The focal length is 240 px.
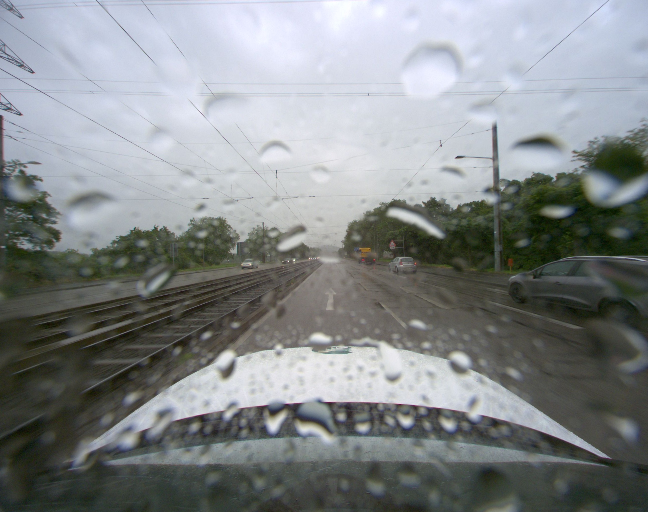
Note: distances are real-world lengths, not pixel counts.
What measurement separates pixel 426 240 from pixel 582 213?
18295 millimetres

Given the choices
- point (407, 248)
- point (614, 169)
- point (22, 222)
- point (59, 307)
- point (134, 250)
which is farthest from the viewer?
point (407, 248)

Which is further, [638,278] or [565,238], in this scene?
[565,238]

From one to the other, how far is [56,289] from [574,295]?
26158mm

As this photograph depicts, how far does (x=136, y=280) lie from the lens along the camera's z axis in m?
22.6

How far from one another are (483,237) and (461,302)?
15.4 meters

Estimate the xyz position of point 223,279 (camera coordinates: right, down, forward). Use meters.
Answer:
(-7.92, 1.86, 18.22)

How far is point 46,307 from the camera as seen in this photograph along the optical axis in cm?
904

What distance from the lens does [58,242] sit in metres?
20.5

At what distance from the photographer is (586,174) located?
12847mm

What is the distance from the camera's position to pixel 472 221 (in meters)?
19.4

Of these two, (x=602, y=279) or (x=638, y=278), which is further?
(x=602, y=279)

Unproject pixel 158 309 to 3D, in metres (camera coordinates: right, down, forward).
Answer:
(-5.71, 1.81, 8.16)

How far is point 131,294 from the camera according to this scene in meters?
11.8

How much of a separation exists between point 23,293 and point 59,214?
10.6 meters

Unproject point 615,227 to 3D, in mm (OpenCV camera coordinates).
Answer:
(12299, -1130, 10398)

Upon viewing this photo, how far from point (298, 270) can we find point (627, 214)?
26037mm

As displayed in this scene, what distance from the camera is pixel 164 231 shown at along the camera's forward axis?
47344 millimetres

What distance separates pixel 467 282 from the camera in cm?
1289

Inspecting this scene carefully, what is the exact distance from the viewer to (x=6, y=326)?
608cm

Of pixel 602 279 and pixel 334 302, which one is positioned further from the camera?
pixel 334 302

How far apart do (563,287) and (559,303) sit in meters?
0.42

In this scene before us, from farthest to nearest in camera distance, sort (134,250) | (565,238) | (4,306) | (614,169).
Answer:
(134,250), (565,238), (614,169), (4,306)
